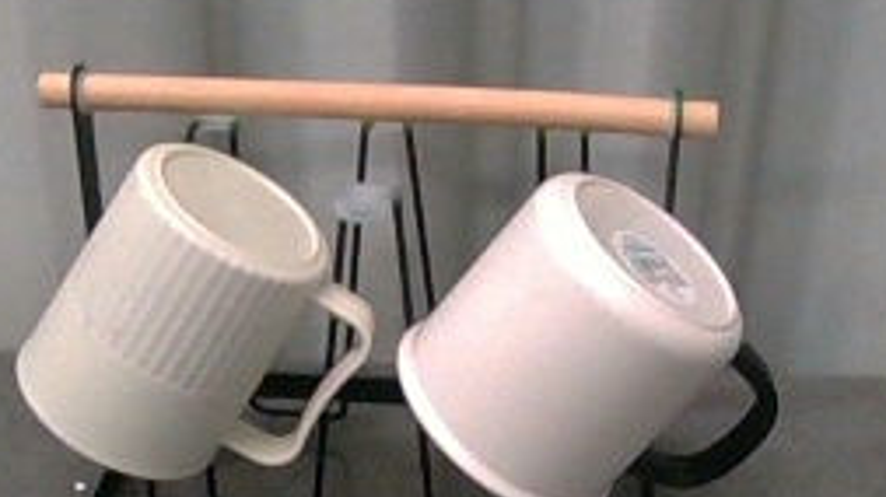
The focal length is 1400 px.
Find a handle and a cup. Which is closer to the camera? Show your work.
Handle: at (264, 446), depth: about 53.1 cm
Cup: at (162, 330), depth: about 46.9 cm
Depths: 46.9 < 53.1
Closer to the camera: cup
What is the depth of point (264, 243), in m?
0.481
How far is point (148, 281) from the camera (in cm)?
46.4
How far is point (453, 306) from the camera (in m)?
0.490
